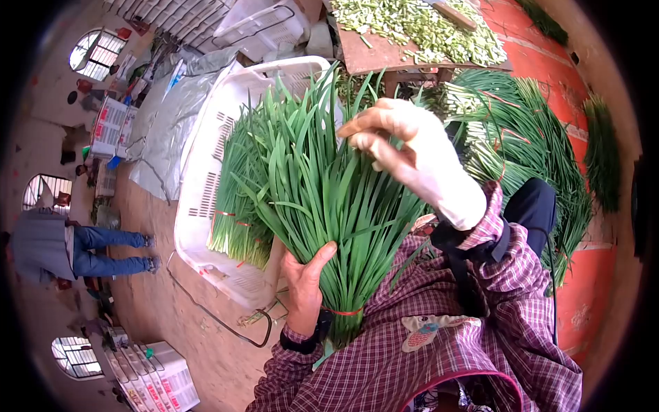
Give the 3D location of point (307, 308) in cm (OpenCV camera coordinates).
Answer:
(-3.3, 15.3, 29.1)

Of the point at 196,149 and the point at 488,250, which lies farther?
the point at 196,149

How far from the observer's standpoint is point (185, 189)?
62.8cm

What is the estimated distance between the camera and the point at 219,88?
0.62m

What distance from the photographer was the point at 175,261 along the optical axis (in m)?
1.14

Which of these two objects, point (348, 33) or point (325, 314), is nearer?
point (325, 314)

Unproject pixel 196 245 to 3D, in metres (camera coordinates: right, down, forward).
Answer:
(-0.504, 0.149, 0.682)

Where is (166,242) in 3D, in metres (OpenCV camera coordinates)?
(-1.247, 0.278, 1.251)

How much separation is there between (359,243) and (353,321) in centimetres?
16.4

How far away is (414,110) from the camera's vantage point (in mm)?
178

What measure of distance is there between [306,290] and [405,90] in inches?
31.00

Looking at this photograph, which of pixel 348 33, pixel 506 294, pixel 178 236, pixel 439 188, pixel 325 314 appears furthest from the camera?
pixel 178 236

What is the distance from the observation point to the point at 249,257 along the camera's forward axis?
2.271ft

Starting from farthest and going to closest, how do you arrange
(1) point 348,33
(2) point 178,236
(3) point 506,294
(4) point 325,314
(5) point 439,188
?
(2) point 178,236
(1) point 348,33
(4) point 325,314
(3) point 506,294
(5) point 439,188

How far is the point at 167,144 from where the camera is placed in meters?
0.65

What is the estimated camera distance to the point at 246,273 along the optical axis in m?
0.63

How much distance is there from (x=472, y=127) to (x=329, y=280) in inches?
22.54

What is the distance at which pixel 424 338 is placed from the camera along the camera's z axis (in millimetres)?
212

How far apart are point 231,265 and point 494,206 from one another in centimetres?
72.6

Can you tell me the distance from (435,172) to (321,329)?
325 millimetres

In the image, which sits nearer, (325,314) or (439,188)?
(439,188)

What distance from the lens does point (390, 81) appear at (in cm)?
57.2

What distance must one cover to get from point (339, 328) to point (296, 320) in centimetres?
11.2
